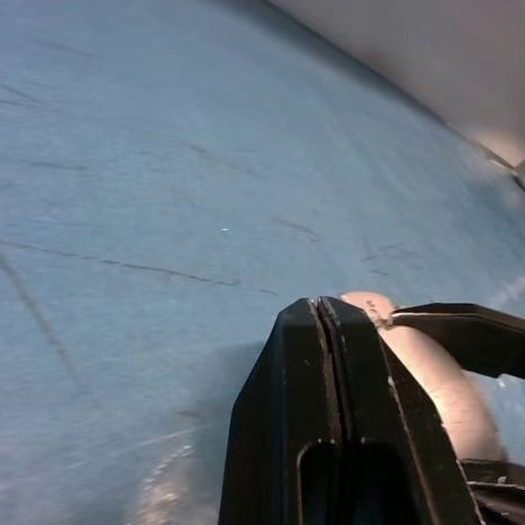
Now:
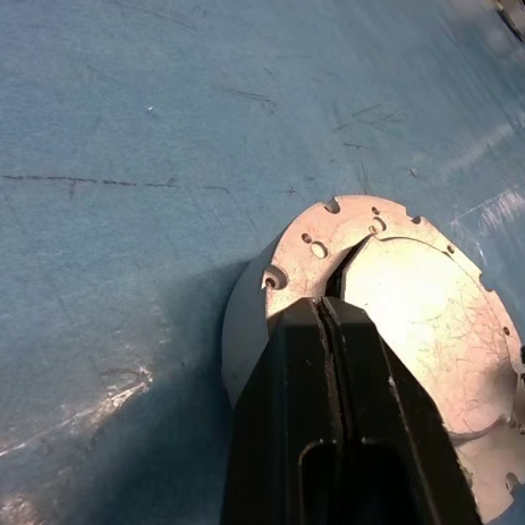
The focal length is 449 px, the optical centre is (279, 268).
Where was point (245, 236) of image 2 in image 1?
hidden
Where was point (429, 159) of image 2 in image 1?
[447, 290]
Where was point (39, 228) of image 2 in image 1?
[143, 302]
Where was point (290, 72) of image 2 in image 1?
[331, 212]
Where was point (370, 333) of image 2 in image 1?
on the gripper
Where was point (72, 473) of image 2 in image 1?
[149, 482]
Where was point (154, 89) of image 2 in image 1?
[229, 216]
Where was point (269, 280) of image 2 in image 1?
hidden
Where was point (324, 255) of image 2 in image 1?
hidden
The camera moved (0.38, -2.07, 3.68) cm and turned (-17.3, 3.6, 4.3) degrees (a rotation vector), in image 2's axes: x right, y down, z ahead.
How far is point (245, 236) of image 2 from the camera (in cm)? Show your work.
Match in image 1: hidden, so can't triangulate
Depth ~ 15.7 cm
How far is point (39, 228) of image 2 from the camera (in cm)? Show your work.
Match in image 1: (143, 302)
Lens distortion: small
Corrected for the turn = (143, 302) rotated by (17.3, -3.6, -4.3) degrees = (106, 176)
Parallax in x = 106 - 39 = 67 px
Pixels from centre = 106 - 279 = -173 px
Depth = (focal length * move right - pixels from centre * move ahead) / parallax = (449 * 0.38 - (-173) * 3.68) / 67 = (170.62 - (-636.64)) / 67 = 807.26 / 67 = 12.0 cm
